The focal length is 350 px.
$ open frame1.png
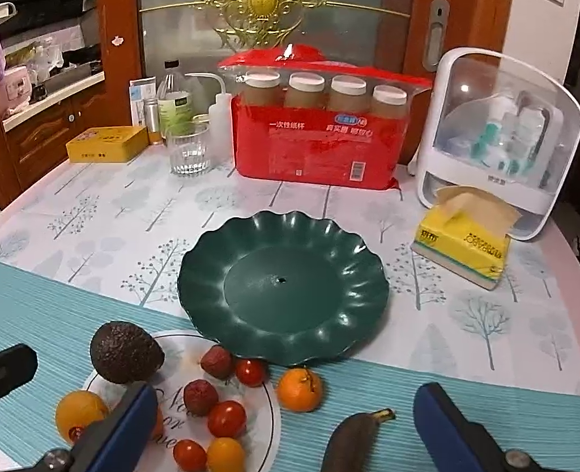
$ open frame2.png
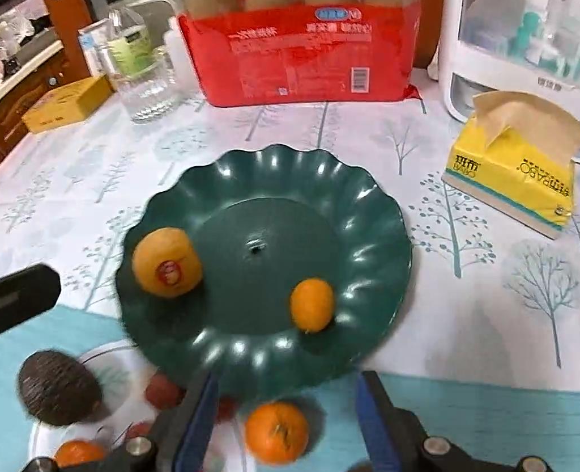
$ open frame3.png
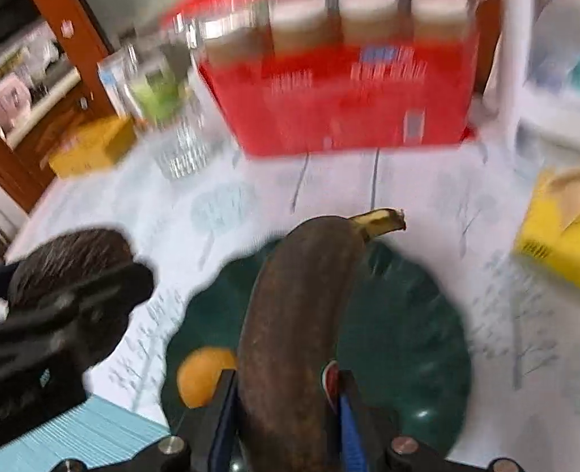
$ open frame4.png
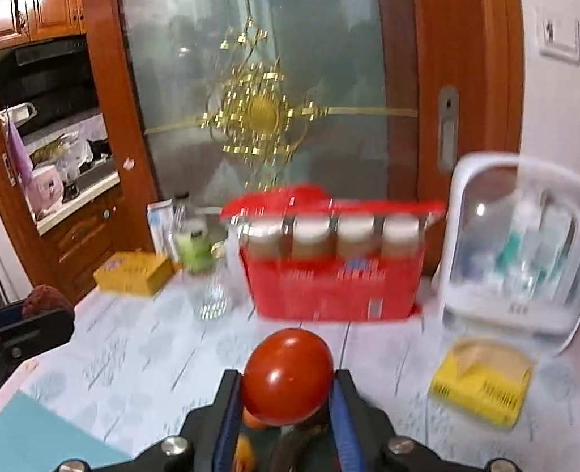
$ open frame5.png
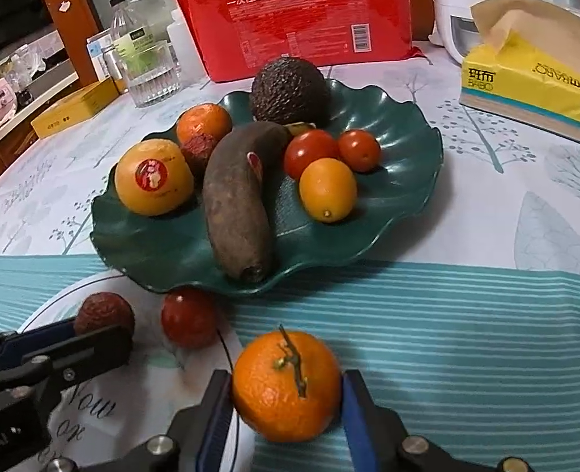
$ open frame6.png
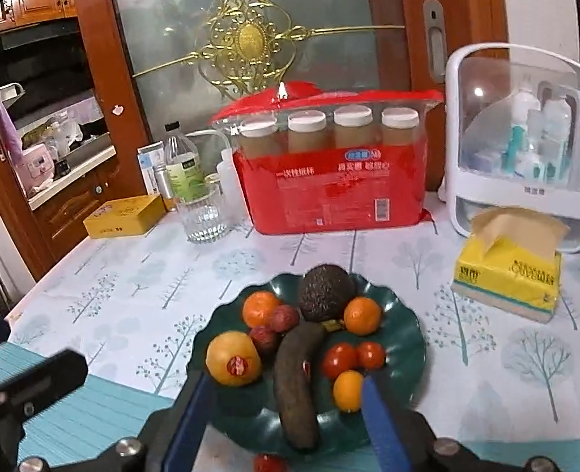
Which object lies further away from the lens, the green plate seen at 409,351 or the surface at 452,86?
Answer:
The more distant is the surface at 452,86.
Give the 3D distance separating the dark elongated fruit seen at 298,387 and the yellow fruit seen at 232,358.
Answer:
About 6.8 cm, straight-line.
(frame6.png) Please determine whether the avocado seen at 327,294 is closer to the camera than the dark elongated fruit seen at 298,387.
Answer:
no
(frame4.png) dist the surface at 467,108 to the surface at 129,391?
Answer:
Roughly 75.5 cm in a straight line.
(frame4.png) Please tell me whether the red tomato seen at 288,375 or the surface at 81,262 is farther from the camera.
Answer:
I'd go with the surface at 81,262.
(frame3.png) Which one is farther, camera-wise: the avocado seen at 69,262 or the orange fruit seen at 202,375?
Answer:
I'd go with the orange fruit.
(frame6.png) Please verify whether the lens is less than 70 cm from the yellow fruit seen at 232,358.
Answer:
yes
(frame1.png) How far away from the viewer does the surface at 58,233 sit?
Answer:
I'd estimate 48.1 cm.
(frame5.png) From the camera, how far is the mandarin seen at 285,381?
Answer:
It's roughly 10.2 cm from the lens.
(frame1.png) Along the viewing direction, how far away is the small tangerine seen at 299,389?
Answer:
Looks like 27.5 cm.
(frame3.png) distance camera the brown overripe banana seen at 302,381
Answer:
9.9 cm or so.
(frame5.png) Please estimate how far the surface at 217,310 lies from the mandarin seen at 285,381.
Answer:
My estimate is 7.4 cm.
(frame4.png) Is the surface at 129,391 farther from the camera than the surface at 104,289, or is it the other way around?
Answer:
The surface at 104,289 is the farther one.
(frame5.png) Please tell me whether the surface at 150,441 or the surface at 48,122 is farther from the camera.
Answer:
The surface at 48,122 is further away.
